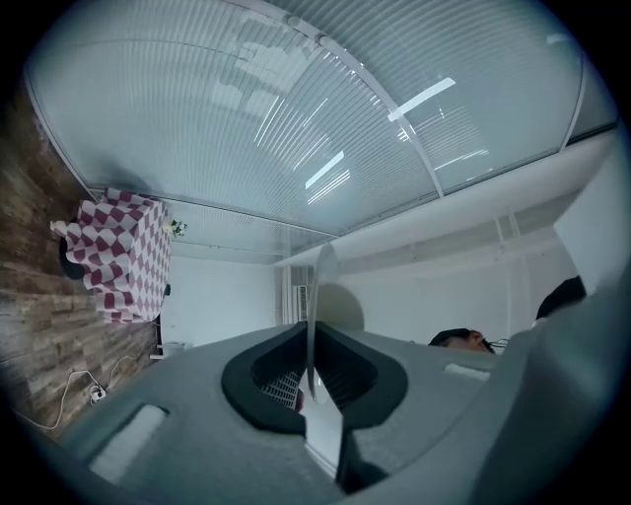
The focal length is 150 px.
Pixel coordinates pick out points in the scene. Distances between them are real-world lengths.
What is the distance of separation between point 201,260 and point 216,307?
39.89 inches

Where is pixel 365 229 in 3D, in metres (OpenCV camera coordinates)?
(0.545, -0.246, 1.512)

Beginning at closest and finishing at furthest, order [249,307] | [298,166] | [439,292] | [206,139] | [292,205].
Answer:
[206,139] → [298,166] → [292,205] → [439,292] → [249,307]

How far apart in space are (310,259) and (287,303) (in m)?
1.22

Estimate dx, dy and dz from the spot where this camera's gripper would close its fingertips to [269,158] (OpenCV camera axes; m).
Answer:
(-0.223, -0.516, 0.532)

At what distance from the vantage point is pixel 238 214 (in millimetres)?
1092

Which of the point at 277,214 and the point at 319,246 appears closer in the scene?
the point at 277,214

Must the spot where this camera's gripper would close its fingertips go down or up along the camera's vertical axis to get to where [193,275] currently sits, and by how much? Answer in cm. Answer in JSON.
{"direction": "down", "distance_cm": 41.2}

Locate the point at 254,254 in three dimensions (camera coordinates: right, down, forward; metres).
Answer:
(-1.003, 0.041, 2.438)

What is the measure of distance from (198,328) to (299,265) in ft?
8.75

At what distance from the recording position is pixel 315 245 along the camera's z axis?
2.08 meters

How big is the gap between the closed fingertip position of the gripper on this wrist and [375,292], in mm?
2631

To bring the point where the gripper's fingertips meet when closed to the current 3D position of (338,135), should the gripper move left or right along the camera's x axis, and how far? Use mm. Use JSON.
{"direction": "right", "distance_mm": 101}

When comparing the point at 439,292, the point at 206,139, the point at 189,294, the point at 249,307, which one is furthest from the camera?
the point at 249,307

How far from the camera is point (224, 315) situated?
2.76m

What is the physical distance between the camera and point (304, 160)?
2.220ft

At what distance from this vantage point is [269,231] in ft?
4.98

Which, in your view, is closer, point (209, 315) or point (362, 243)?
point (362, 243)

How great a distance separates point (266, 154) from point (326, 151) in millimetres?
287

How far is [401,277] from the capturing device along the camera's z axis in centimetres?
210.5

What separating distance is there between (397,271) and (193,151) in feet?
8.68

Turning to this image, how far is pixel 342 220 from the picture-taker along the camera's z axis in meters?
1.38

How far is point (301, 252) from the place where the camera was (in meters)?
2.39

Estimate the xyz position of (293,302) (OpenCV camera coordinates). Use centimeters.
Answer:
(-46.9, 115.0, 331.3)

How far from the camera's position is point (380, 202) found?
110.2 cm

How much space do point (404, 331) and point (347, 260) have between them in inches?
68.77

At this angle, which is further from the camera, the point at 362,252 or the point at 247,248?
the point at 362,252
